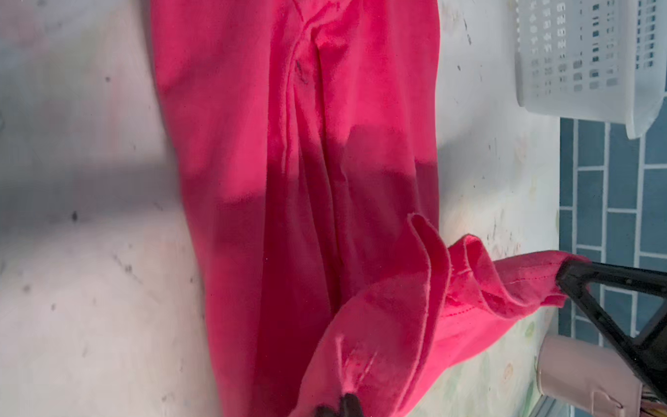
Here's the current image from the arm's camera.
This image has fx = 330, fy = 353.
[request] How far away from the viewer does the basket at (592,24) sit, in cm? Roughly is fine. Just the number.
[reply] 32
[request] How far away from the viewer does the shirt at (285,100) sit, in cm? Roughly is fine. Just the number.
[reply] 16
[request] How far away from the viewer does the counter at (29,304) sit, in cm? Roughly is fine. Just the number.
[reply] 12
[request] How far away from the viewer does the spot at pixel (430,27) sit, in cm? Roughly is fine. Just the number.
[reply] 22
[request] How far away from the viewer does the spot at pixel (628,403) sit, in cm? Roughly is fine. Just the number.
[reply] 42
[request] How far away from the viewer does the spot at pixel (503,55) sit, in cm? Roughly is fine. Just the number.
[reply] 38
